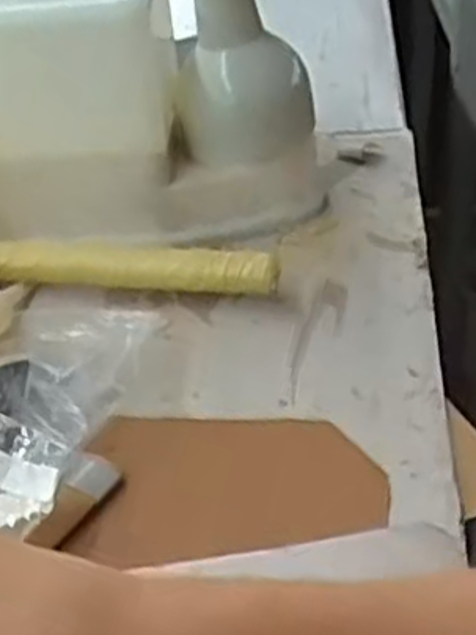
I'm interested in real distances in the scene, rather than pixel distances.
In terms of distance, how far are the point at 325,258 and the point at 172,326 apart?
0.110 m

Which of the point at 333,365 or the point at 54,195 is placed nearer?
the point at 333,365

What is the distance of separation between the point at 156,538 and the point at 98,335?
5.71 inches

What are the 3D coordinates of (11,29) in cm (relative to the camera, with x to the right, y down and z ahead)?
(-13.6, -17.2, 62.4)

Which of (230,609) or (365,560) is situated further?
(365,560)

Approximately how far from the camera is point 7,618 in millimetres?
243

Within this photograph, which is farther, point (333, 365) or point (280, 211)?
point (280, 211)

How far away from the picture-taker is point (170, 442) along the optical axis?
1.730 ft

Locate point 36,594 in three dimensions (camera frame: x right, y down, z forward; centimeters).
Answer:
(-5.0, 6.9, 24.9)

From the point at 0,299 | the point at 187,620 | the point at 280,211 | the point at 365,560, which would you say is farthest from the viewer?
the point at 280,211

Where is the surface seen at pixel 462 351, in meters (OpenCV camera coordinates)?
(0.228, 0.035, 1.046)

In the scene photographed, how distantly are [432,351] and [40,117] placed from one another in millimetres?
281

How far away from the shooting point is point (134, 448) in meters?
0.524

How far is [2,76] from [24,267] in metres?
0.117

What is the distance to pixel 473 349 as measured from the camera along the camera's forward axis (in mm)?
1042

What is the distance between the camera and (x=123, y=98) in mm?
647

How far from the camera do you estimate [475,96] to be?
4.781ft

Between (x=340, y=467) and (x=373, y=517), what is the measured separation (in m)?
0.035

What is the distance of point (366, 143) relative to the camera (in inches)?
31.11

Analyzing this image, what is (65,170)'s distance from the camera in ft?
2.178

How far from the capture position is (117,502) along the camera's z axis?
49.7 cm

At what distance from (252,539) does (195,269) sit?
0.190 metres

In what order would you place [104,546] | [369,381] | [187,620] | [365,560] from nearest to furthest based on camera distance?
1. [187,620]
2. [365,560]
3. [104,546]
4. [369,381]
